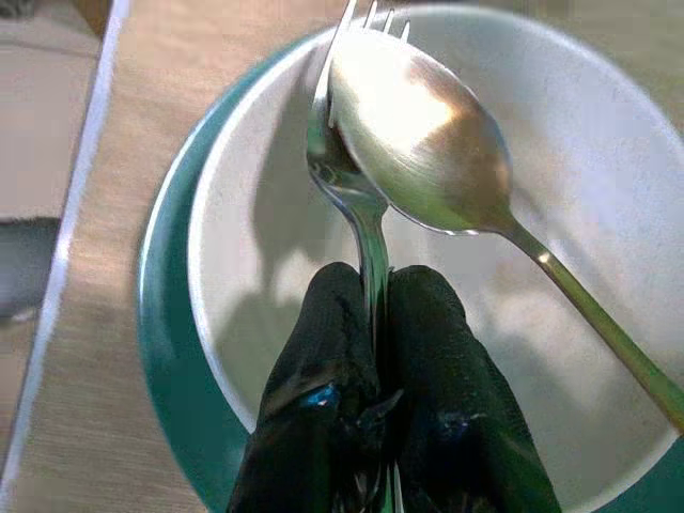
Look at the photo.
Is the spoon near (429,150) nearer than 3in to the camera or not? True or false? False
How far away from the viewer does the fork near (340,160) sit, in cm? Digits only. 11.3
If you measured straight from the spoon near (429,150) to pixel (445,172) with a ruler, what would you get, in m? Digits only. 0.008
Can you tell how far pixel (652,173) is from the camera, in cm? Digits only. 13.2
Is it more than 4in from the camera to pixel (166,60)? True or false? True
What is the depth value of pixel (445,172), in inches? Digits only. 4.7
